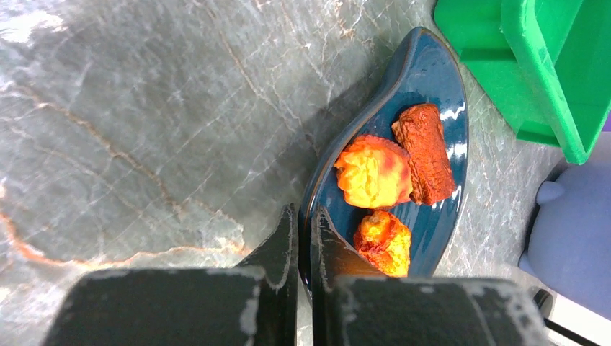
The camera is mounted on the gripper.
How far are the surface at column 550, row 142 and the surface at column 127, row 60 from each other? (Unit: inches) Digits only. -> 13.4
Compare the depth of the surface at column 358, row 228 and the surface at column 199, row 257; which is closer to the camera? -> surface at column 199, row 257
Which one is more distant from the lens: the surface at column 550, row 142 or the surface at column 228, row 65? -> surface at column 550, row 142
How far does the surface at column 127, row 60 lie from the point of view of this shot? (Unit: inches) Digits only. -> 4.4
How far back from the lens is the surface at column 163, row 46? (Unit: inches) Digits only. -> 4.6
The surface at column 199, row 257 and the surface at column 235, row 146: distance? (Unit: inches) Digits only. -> 2.2
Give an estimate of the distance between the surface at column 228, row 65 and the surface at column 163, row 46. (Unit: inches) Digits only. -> 1.0
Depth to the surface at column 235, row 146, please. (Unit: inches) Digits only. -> 5.7
